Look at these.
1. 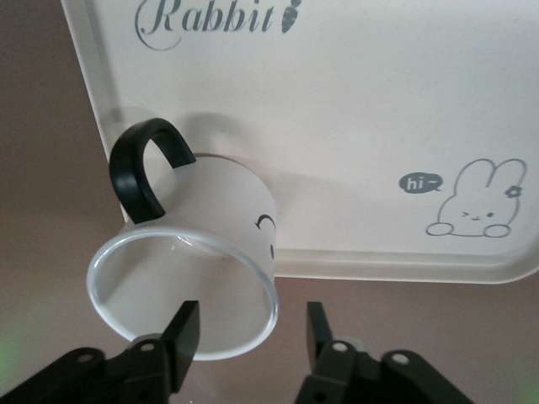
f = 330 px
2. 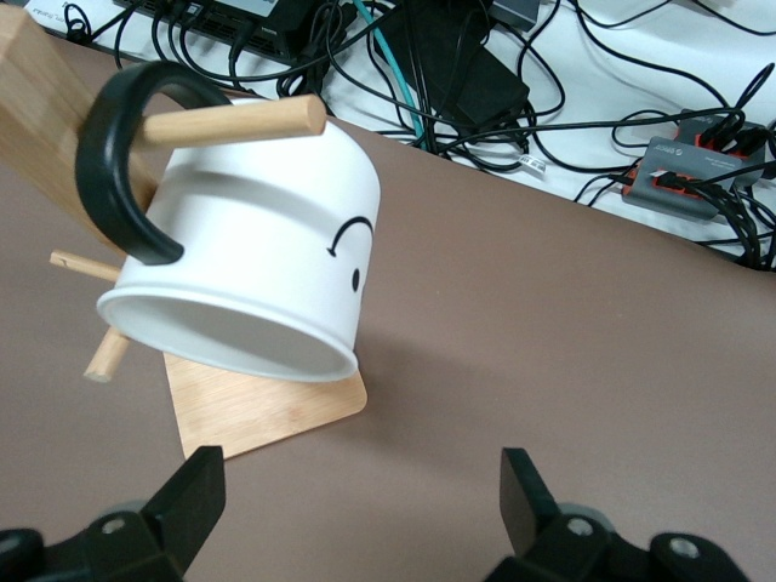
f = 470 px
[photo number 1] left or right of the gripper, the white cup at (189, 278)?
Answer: Looks like left.
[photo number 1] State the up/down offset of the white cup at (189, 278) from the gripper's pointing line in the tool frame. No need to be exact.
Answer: Target offset 1 cm up.
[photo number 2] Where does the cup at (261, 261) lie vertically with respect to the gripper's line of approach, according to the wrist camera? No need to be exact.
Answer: Just 7 cm up.
